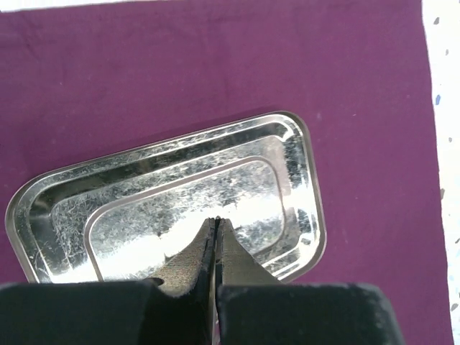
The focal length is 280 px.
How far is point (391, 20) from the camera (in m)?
0.314
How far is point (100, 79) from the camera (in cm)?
19.3
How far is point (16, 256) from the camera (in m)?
0.182
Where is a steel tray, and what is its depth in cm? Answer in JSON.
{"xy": [106, 218], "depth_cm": 20.4}
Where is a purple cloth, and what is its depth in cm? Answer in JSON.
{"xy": [99, 80], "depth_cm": 19.3}
